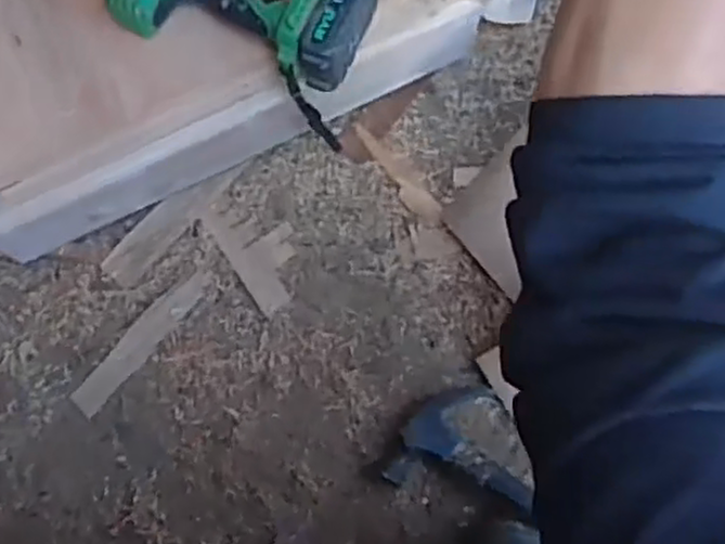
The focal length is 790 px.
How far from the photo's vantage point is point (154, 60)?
2.147ft

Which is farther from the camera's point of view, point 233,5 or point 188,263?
point 188,263

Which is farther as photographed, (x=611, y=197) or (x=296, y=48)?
(x=296, y=48)

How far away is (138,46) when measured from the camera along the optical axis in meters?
0.648

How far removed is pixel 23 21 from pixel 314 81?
0.859ft

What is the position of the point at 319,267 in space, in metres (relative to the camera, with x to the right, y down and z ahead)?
(-0.042, -0.005, 0.758)

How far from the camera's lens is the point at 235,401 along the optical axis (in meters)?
0.737

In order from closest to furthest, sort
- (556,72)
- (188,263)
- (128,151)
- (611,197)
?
(611,197) → (556,72) → (128,151) → (188,263)

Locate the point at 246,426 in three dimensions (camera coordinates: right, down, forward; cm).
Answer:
(-10.9, 14.5, 73.3)

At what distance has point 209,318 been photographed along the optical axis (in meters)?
0.753

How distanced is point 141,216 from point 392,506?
37.1cm

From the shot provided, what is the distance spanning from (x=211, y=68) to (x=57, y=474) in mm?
403

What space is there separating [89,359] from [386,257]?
1.000 feet

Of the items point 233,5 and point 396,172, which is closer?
point 233,5

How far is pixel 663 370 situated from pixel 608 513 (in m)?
0.053

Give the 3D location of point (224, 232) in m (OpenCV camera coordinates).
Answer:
(-0.136, -0.039, 0.766)

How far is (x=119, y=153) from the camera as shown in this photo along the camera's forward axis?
665 mm

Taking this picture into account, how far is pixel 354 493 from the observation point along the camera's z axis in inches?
28.24

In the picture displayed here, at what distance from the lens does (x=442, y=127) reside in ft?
2.596

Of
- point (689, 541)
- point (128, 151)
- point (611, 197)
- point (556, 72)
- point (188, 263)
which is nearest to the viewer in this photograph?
point (689, 541)

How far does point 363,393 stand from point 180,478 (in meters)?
0.188

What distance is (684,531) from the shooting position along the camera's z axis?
26.3 cm

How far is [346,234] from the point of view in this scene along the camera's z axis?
765 millimetres
